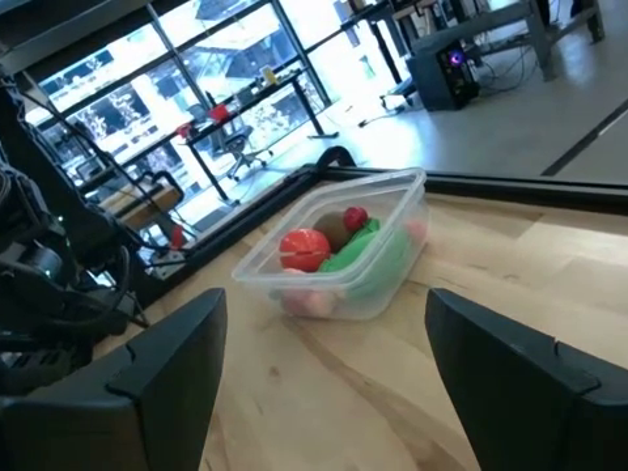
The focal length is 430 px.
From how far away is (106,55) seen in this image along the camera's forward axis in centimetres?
364.0

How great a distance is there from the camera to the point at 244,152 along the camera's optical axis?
12.282ft

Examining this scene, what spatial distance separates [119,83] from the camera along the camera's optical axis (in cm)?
366.9

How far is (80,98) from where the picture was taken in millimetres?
3610

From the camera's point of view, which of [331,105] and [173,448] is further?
[331,105]

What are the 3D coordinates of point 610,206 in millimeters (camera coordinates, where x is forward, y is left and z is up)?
(342, -235, 23)

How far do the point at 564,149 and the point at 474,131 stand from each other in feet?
2.386

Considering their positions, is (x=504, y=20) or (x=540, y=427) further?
(x=504, y=20)

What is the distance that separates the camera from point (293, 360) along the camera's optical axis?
0.387 m

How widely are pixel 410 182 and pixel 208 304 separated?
368mm

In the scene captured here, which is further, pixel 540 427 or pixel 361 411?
pixel 361 411

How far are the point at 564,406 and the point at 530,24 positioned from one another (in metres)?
3.159

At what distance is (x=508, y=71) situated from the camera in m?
3.240

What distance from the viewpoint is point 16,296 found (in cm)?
38.5

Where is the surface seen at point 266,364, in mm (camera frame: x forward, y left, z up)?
(401, 46, -122)

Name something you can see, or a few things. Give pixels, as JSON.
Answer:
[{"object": "tupperware", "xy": [338, 255]}]

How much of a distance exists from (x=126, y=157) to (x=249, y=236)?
11.465ft

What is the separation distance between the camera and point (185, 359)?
0.072 m
